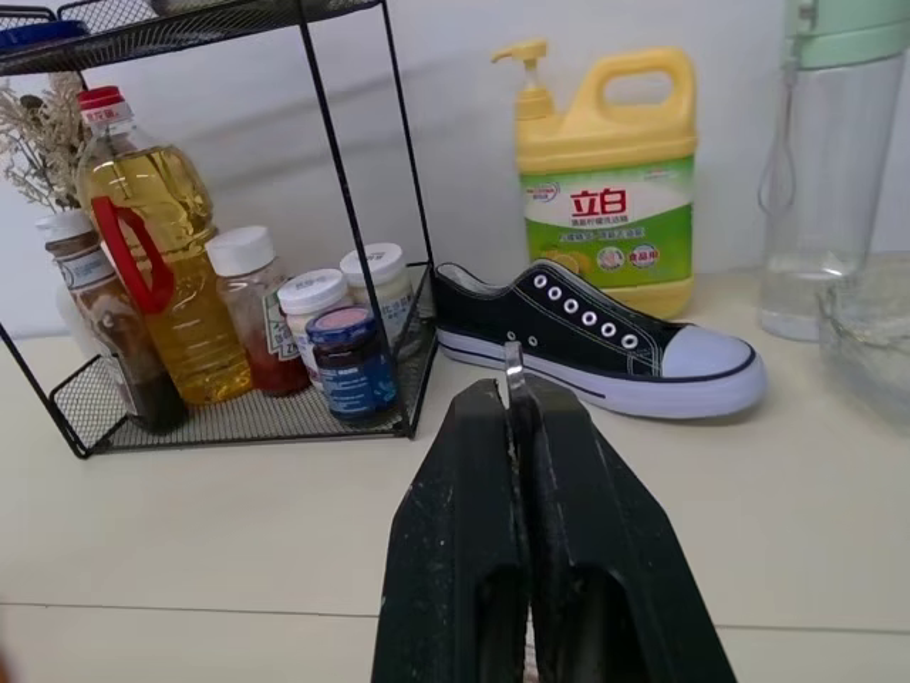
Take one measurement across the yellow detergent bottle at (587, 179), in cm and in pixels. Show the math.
Actual span ≈ 14.0 cm
Edge pixels: (519, 179), (693, 179)
Span in the image = 693 - 519 = 174 px
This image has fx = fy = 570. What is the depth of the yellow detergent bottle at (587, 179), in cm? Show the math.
Distance = focal length × actual span / span in the image = 570 × 14.0 / 174 = 45.9 cm
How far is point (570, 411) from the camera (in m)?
0.080
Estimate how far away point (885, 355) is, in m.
0.331
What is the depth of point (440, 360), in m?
0.526
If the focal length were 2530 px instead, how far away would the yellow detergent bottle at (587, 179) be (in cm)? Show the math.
Distance = focal length × actual span / span in the image = 2530 × 14.0 / 174 = 203.6 cm
